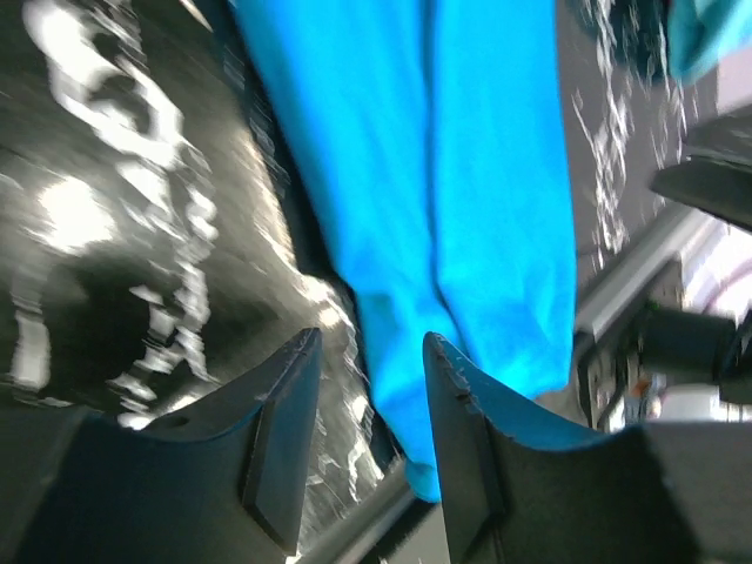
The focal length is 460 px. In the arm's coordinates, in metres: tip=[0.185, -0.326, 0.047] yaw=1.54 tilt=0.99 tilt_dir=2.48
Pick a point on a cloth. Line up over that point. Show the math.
Cloth: at (418, 112)
Where the gripper would land: (309, 327)
Offset right in the image: about 0.046 m
Offset up in the image: about 0.085 m
Image right, in the arm's axes = (cos(yaw), sin(yaw)) = (cos(1.54), sin(1.54)) = (0.031, 1.000)
Image up, in the arm's axes = (-sin(yaw), cos(yaw)) = (-1.000, 0.031)
Move = offset right * image right + offset up * image up = 0.046 * (0.031, 1.000) + 0.085 * (-1.000, 0.031) = (-0.084, 0.049) m
Target = tip + move = (0.185, -0.326) + (-0.084, 0.049) = (0.101, -0.277) m
Length of the move = sqrt((-0.084)^2 + 0.049^2) = 0.097 m
Lined up before the move (within 0.02 m)? 0.097 >= 0.02, so no
